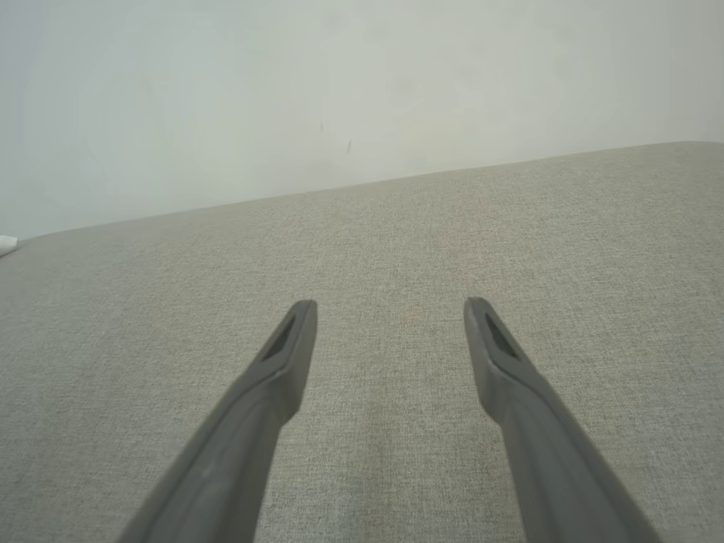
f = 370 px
Question: Hey, which is nearer the camera, pixel 564,240 or pixel 456,149? Tell me briefly.
Answer: Pretty sure it's pixel 564,240.

Question: Judge whether pixel 540,204 lies more than 50 centimetres away from the camera. (Y/N)
Answer: N.

Question: how far is it pixel 168,109 to pixel 127,108
In centimeters, please. Tell me briefly.
Answer: 6.8 centimetres or so.

Question: Depth estimate for pixel 397,292, please. In centimeters, please. Tell me briefly.
Answer: Close to 25.0 centimetres.

Question: depth of pixel 168,109
In centimeters, please. Tell me briefly.
Answer: About 60.7 centimetres from the camera.

Question: which is nearer, pixel 127,108 or pixel 613,252
Tell me briefly.
Answer: Pixel 613,252 is the nearer one.

Question: Compute the norm of the vector from pixel 564,240 to pixel 397,292. In centimeters, please. Tell me briefly.
Answer: They're about 12.9 centimetres apart.

